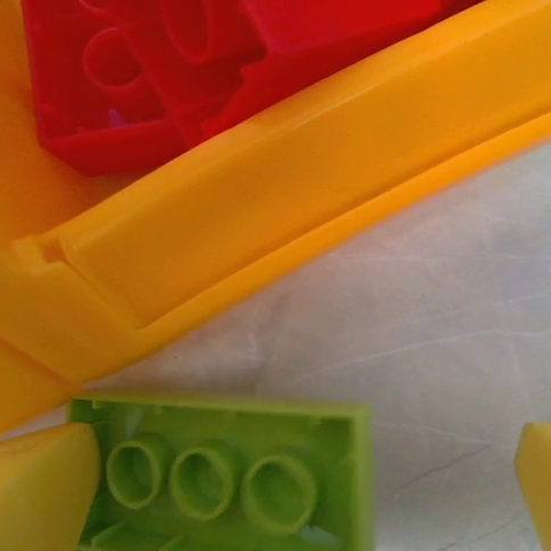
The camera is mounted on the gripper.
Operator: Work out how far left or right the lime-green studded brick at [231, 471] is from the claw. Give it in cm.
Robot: 1.4 centimetres left
